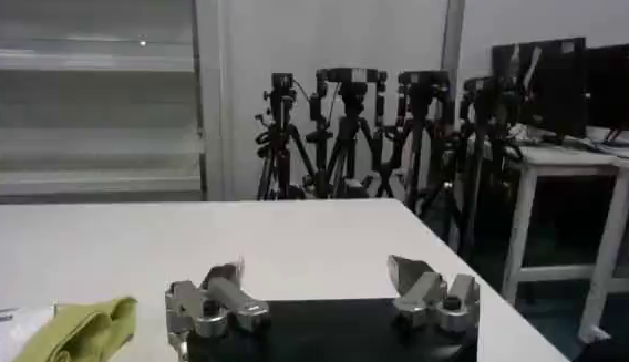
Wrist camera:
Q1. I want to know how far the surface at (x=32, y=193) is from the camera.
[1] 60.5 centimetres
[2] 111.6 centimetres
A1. 2

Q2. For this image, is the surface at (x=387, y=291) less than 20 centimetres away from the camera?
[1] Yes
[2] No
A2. 2

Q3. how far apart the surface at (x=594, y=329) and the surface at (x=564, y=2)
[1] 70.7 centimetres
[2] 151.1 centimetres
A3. 2

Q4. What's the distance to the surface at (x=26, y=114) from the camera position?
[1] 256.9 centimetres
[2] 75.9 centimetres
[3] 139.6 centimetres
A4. 3

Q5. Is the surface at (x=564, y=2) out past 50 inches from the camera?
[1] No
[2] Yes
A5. 2

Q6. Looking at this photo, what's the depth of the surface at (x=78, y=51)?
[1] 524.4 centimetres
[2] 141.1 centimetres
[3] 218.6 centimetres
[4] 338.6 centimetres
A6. 2

